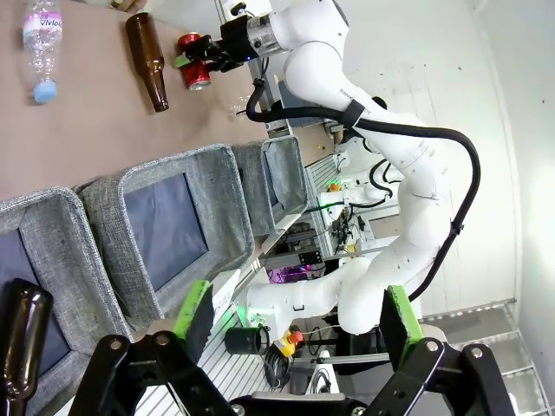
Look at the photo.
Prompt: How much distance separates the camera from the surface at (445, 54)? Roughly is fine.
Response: 313 centimetres

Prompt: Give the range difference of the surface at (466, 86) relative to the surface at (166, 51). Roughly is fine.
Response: 260 centimetres

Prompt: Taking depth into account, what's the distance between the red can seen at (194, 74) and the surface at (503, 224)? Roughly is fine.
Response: 440 centimetres

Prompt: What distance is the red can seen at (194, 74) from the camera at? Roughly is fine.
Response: 61 centimetres

